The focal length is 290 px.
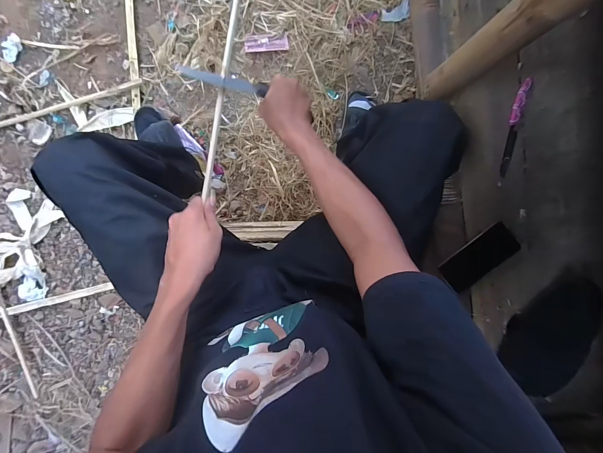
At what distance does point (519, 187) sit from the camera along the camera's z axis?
597 mm

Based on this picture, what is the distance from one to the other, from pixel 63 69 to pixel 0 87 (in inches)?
7.85

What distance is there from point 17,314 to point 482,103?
1.458 m

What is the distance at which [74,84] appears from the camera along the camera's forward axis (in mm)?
854

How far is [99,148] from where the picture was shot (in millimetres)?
423

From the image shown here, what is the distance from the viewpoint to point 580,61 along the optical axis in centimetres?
55.5

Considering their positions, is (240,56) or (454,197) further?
(240,56)

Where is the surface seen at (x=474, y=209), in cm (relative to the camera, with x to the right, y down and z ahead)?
(36.1, -3.6, 59.8)

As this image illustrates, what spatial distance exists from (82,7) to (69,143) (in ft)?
2.413

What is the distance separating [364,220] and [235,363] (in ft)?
0.718

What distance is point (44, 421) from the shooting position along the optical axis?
987mm

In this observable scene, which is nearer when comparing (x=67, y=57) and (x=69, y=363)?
(x=67, y=57)

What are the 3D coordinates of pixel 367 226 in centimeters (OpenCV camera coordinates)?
(8.2, 0.0, 35.3)

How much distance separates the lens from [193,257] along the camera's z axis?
0.360 meters

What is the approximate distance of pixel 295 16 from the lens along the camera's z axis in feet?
2.631

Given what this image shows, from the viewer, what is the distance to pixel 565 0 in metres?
0.299

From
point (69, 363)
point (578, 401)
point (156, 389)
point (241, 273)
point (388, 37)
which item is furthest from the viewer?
point (69, 363)

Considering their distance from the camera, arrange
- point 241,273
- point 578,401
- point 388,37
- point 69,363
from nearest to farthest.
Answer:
1. point 241,273
2. point 578,401
3. point 388,37
4. point 69,363

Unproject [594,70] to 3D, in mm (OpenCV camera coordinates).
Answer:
(545, -289, 530)

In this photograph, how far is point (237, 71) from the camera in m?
0.844

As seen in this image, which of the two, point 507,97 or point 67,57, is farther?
point 67,57

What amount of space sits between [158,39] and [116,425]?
95.0 centimetres

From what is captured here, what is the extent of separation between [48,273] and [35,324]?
0.190m
